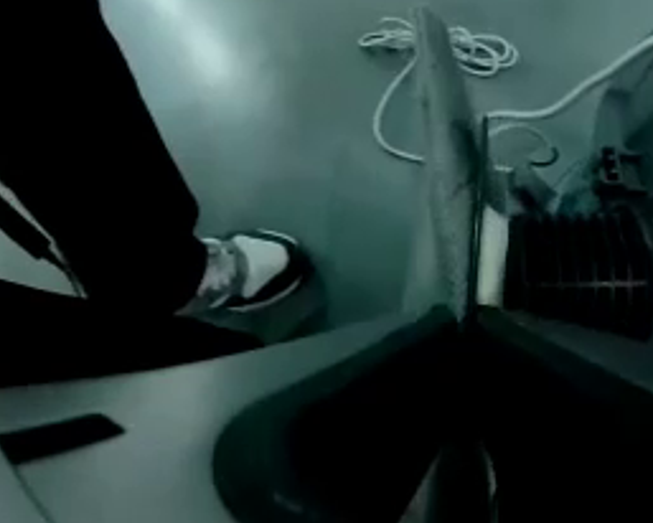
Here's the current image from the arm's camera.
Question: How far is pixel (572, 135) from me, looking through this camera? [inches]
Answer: approximately 19.9 inches

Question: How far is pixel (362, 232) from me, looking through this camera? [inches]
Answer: approximately 23.1 inches

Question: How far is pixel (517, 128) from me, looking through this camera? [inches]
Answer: approximately 21.4 inches

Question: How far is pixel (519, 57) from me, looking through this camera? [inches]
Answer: approximately 22.6 inches

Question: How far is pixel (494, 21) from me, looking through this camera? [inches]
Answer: approximately 24.1 inches

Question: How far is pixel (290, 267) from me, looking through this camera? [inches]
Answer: approximately 22.7 inches

